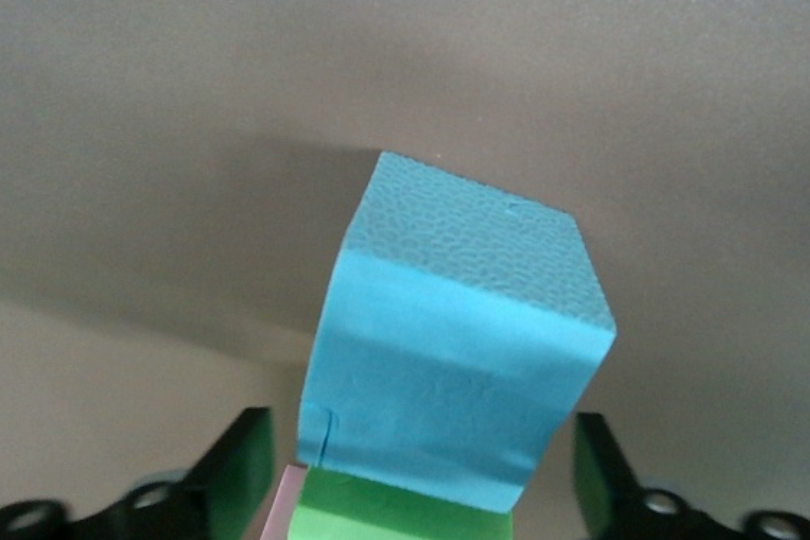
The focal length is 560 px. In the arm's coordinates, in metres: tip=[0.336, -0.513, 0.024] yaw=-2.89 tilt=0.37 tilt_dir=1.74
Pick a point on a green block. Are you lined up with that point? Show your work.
Green block: pixel (406, 537)
Where the gripper would land: (424, 444)
Gap right in the picture ~ -0.003 m
Gap up in the picture ~ -0.003 m
Picture right, in the arm's axes = (cos(yaw), sin(yaw)) = (cos(-2.89), sin(-2.89)) = (-0.969, -0.249)
Picture up, in the arm's axes = (-sin(yaw), cos(yaw)) = (0.249, -0.969)
Move = gap right * picture right + gap up * picture up = -0.003 * (-0.969, -0.249) + (-0.003) * (0.249, -0.969) = (0.002, 0.004) m
New position = tip + move = (0.336, -0.513) + (0.002, 0.004) = (0.338, -0.509) m
Length of the move = sqrt(0.002**2 + 0.004**2) = 0.004 m
Lined up (within 0.02 m)? 0.004 < 0.02, so yes
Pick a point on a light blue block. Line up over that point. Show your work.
Light blue block: pixel (455, 341)
Where the gripper would land: (424, 444)
Gap right in the picture ~ 0.011 m
Gap up in the picture ~ 0.059 m
Picture right, in the arm's axes = (cos(yaw), sin(yaw)) = (cos(-2.89), sin(-2.89)) = (-0.969, -0.249)
Picture up, in the arm's axes = (-sin(yaw), cos(yaw)) = (0.249, -0.969)
Move = gap right * picture right + gap up * picture up = 0.011 * (-0.969, -0.249) + 0.059 * (0.249, -0.969) = (0.004, -0.060) m
New position = tip + move = (0.336, -0.513) + (0.004, -0.060) = (0.340, -0.573) m
Length of the move = sqrt(0.004**2 + (-0.060)**2) = 0.060 m
Already lined up (within 0.02 m)? 0.060 >= 0.02, so no
